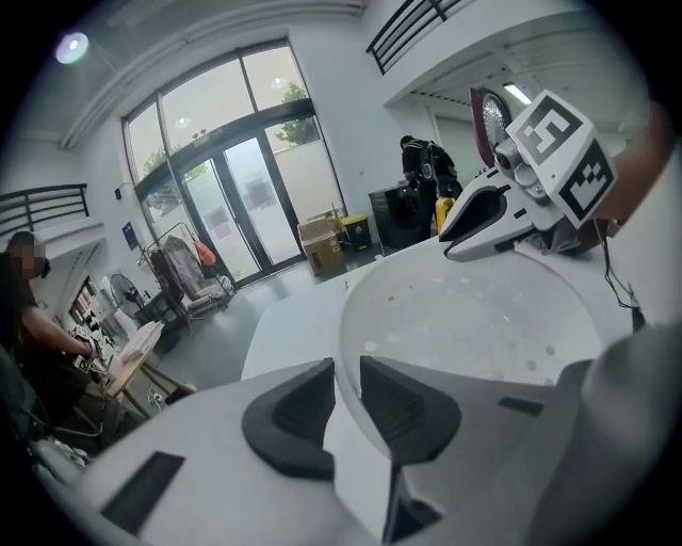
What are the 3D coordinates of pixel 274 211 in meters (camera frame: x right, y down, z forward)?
(-1.174, -1.107, 2.476)

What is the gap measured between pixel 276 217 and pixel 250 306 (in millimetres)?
1515

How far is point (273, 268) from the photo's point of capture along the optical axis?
282.2cm

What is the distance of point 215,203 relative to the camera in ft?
6.883

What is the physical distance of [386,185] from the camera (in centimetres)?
254.5

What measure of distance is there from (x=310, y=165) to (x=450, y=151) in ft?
9.917

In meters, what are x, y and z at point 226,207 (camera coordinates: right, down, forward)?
(-1.938, -1.155, 2.186)

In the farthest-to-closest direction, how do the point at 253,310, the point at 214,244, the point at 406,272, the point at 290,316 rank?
the point at 214,244 > the point at 253,310 > the point at 290,316 > the point at 406,272

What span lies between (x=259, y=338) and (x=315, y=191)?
2756 millimetres

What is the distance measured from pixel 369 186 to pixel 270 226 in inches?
71.77

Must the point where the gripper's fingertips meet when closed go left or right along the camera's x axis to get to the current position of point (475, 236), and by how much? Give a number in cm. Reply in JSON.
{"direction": "right", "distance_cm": 12.8}

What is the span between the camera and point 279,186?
7.657 ft

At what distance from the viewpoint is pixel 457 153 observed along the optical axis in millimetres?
2675

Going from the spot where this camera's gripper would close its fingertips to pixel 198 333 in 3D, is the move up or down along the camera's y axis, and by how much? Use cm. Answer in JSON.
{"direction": "down", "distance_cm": 78.5}

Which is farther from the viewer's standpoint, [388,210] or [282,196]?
[282,196]

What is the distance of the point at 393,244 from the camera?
90.34 inches

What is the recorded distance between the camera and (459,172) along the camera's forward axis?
9.411ft

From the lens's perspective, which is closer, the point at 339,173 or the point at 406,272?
the point at 406,272

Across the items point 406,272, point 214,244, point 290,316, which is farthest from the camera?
point 214,244

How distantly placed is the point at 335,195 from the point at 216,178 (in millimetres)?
2025

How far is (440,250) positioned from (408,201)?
7.268 feet

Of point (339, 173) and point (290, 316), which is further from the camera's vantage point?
point (339, 173)

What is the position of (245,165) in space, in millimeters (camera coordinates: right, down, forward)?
(-1579, -1791, 2040)

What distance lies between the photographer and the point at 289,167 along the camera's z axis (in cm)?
227.0

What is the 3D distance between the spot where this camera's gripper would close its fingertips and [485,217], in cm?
20.3

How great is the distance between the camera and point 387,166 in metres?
2.424

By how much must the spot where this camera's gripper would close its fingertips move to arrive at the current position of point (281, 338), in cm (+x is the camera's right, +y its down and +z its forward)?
(-14.0, 7.6, 20.8)
